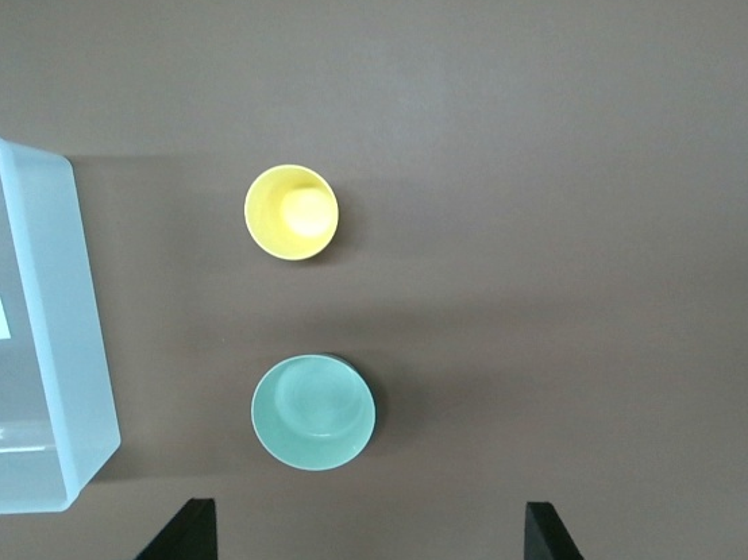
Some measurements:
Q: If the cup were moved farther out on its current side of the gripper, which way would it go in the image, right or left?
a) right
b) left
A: b
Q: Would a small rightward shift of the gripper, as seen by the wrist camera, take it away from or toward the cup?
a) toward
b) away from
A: b
